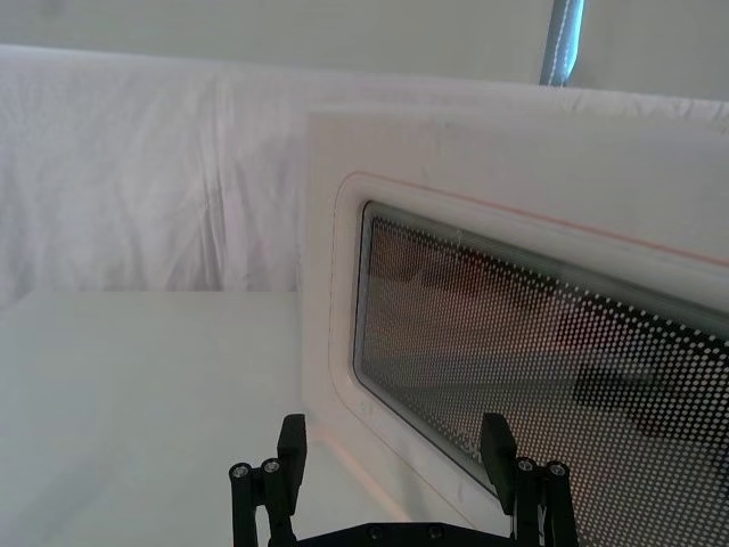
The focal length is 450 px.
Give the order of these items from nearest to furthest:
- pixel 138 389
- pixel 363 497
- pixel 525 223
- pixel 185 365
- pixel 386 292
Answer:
pixel 525 223, pixel 386 292, pixel 363 497, pixel 138 389, pixel 185 365

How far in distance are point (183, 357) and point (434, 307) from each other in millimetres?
325

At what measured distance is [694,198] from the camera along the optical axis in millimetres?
135

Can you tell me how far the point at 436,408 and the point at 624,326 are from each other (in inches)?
4.46

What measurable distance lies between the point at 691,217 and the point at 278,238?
0.59 m

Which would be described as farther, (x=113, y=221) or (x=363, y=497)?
(x=113, y=221)

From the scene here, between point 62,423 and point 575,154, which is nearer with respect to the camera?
point 575,154

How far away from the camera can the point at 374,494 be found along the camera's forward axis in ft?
1.01

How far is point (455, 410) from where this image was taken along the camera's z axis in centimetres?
24.0

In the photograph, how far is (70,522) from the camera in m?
0.28

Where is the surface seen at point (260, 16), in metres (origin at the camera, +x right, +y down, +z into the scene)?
(-0.193, -0.465, 0.807)

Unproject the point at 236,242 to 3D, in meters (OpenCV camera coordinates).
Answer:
(-0.196, -0.048, 0.675)

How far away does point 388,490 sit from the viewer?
29.7 cm

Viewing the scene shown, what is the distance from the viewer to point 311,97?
627 mm

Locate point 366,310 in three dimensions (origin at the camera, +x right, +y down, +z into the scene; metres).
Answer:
(-0.001, 0.023, 0.288)

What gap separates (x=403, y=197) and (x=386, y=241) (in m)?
0.03

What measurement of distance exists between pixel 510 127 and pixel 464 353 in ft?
0.36

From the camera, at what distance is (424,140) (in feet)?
0.71

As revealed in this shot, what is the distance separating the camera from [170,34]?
78.7 cm

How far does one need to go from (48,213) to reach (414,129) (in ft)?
2.03

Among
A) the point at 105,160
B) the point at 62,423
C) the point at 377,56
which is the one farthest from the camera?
the point at 377,56

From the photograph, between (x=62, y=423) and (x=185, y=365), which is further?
(x=185, y=365)

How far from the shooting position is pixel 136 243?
0.66m
